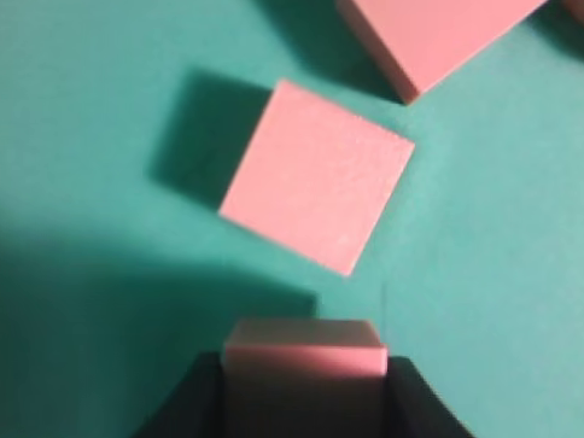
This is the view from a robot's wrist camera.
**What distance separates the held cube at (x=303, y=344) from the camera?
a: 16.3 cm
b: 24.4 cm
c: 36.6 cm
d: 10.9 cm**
d: 10.9 cm

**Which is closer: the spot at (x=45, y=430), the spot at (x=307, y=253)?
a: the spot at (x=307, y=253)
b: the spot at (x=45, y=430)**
a: the spot at (x=307, y=253)

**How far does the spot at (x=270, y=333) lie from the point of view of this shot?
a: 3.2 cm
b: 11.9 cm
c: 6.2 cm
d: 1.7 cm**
b: 11.9 cm

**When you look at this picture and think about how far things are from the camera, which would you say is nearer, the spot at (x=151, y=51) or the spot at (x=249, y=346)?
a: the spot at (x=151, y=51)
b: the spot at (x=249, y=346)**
b: the spot at (x=249, y=346)

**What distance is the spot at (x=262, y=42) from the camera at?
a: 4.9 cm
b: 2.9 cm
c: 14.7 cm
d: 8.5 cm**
c: 14.7 cm

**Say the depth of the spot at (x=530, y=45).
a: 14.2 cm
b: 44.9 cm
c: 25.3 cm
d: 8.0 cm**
a: 14.2 cm

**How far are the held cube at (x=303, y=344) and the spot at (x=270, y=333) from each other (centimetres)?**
1.2 cm

